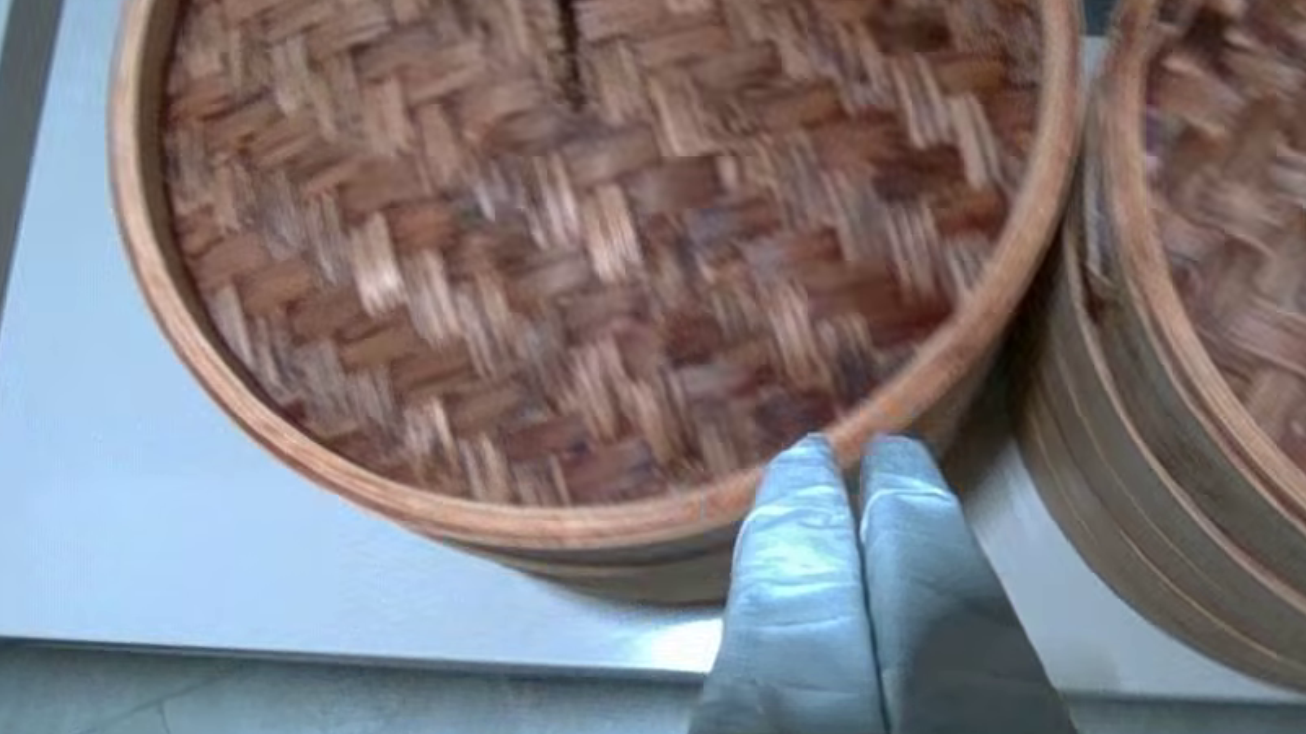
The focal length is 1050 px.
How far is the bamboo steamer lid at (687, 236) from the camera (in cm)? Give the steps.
Physical span ≈ 26.3 cm
Edge pixels: (124, 236), (1049, 236)
Span in the image = 1049 - 124 = 925 px
Distance = focal length · physical span / span in the image = 1050 · 26.3 / 925 = 29.9 cm
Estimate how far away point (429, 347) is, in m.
0.298
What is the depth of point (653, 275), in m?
0.295
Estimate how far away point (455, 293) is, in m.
0.300
